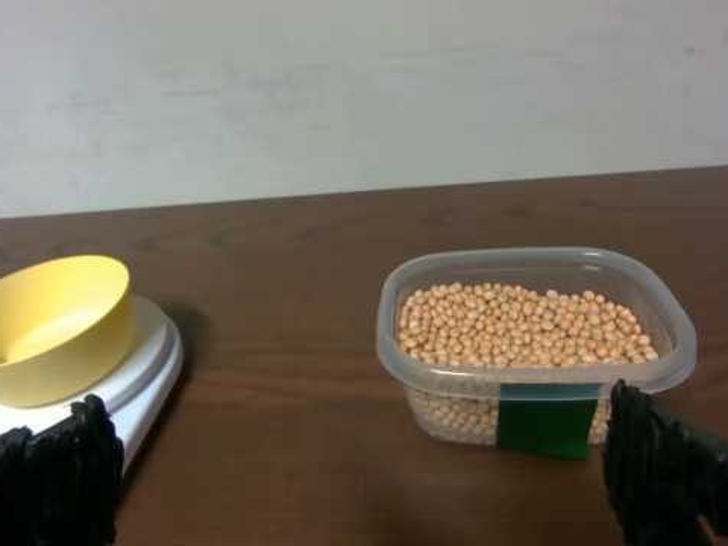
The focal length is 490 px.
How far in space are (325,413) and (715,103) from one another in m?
0.534

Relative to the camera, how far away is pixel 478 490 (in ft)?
0.864

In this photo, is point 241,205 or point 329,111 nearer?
point 329,111

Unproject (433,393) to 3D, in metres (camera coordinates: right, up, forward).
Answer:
(0.033, -0.058, 0.240)

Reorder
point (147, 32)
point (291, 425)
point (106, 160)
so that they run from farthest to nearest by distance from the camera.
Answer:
point (106, 160), point (147, 32), point (291, 425)

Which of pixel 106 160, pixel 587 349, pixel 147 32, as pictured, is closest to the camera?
pixel 587 349

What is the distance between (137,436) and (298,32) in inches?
17.06

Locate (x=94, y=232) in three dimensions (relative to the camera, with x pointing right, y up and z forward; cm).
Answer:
(-34.5, 5.2, 61.7)

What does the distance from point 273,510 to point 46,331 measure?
8.71 inches

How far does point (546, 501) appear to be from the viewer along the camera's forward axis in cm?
25.5

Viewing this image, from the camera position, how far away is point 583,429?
255 millimetres

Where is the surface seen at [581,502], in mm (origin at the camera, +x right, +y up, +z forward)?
(110, -116, 251)

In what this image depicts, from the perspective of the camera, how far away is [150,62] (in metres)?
0.555

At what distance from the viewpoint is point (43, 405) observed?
0.955 ft

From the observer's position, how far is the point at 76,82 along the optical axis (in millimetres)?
573

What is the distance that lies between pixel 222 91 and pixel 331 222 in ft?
0.657

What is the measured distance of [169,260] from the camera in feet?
1.730

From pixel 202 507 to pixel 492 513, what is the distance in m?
0.157

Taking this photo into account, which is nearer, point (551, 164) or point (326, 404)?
point (326, 404)

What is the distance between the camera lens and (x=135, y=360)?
32.6cm

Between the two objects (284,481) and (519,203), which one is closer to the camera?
(284,481)

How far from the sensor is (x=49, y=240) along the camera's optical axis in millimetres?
617

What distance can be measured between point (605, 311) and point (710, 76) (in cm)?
38.6
